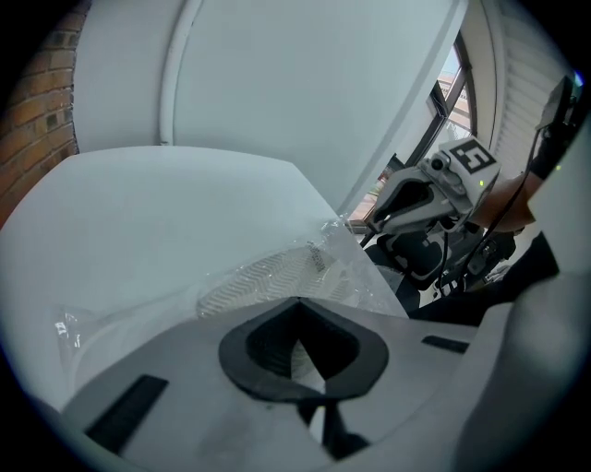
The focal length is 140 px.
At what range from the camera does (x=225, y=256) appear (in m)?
0.139

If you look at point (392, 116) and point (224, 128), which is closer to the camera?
point (224, 128)

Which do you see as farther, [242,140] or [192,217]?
[242,140]

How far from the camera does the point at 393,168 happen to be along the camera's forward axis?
112.8 cm

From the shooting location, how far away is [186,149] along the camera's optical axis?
275mm

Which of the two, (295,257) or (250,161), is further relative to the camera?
(250,161)

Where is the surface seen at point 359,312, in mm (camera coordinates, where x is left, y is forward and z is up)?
(-39, 75, -49)

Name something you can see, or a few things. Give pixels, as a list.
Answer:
- film (268,281)

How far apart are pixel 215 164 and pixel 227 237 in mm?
218

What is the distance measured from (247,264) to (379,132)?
0.795 meters

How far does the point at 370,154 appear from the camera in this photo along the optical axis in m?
0.616

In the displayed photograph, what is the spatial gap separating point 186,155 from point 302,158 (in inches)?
16.09

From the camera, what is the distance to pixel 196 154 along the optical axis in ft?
0.901

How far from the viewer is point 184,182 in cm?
19.1

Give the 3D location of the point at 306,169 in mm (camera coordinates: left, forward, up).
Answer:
(-41, 568, 274)

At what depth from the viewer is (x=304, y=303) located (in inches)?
3.70

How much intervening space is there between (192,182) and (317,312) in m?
0.266

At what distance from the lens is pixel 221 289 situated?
115mm
